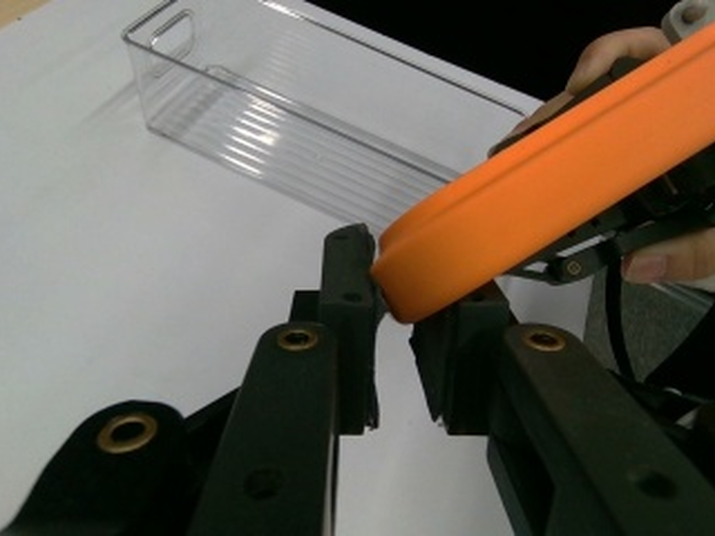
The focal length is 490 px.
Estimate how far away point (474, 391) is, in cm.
8.5
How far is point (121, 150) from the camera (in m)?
0.342
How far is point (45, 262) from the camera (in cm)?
28.6
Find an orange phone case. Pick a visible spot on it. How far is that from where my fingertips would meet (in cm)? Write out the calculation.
Where the fingertips would meet: pixel (403, 276), depth: about 11.2 cm
Orange phone case: pixel (515, 177), depth: about 8.5 cm
Forward = object depth - fingertip depth = 8.5 - 11.2 = -2.7 cm
Right of the fingertips: about 1.7 cm
Down from the fingertips: about -1.8 cm
Total distance = sqrt(forward^2 + right^2 + down^2) = sqrt((-2.7)^2 + 1.7^2 + (-1.8)^2) = 3.7 cm
